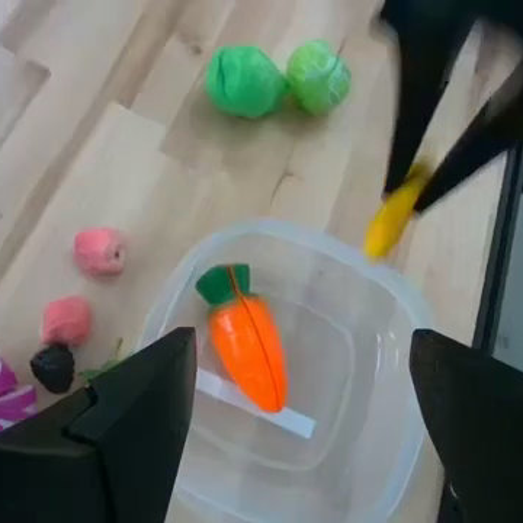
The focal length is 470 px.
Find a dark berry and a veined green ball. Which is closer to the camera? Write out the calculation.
Dark berry: pixel (53, 361), depth ≈ 25.8 cm
Veined green ball: pixel (318, 73), depth ≈ 34.0 cm
Depths: 25.8 < 34.0
Answer: dark berry
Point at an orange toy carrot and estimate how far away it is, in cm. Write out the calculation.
Location: (244, 333)
Edge pixels: (221, 266), (270, 412)
Size in pixels = √((270 - 221)² + (412 - 266)²) = 154 px
Real size ≈ 8.9 cm
Depth = focal length × real size / size in pixels = 470 × 8.9 / 154 = 27.2 cm
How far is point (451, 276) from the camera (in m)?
0.373
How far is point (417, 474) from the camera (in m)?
0.321
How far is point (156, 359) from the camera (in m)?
0.087
